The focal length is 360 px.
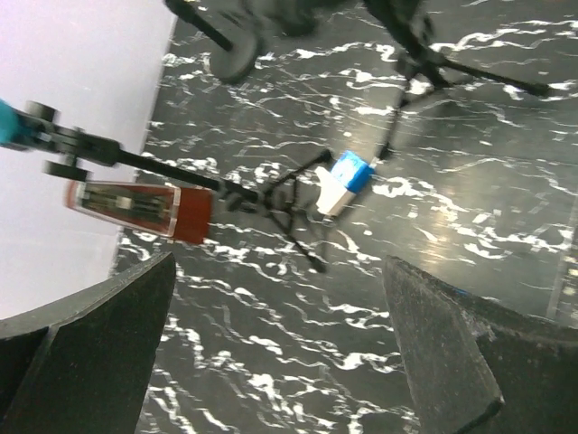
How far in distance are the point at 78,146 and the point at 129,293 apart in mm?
181

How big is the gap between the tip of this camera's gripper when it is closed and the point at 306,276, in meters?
0.338

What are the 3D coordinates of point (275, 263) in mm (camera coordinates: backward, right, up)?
(-510, -11, -63)

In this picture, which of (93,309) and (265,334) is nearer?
(93,309)

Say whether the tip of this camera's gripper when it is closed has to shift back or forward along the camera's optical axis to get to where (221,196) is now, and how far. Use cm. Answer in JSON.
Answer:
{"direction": "forward", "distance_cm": 21.2}

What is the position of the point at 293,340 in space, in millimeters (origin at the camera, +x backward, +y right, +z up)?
(-478, 16, -163)

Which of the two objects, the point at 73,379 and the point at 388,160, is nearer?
the point at 73,379

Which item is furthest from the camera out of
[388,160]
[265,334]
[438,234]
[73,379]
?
[265,334]

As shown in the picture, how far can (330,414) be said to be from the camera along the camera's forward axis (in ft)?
1.432

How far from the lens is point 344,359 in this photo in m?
0.437

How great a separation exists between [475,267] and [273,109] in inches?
14.12

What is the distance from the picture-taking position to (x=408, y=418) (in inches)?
15.30

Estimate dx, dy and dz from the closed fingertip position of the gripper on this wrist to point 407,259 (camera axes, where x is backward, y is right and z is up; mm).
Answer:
(-264, 149, -29)

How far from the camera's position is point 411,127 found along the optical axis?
16.98 inches

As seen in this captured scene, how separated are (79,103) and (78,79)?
4.1 cm

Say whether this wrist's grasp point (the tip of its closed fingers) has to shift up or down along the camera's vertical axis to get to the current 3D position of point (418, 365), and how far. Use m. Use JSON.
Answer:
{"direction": "down", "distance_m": 0.028}

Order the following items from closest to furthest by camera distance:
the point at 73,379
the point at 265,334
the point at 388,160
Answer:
1. the point at 73,379
2. the point at 388,160
3. the point at 265,334

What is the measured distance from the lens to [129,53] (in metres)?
0.669

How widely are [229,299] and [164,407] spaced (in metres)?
0.229

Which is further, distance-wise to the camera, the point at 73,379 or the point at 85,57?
the point at 85,57

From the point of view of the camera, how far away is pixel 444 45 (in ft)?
1.388

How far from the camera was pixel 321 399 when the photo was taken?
446 millimetres

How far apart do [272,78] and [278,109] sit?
0.059 meters

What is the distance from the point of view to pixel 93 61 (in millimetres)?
623

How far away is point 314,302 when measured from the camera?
1.537ft

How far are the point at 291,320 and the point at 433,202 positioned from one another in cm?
23.9

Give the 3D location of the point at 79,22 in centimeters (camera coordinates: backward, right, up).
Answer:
(-59.3, -34.5, 33.5)
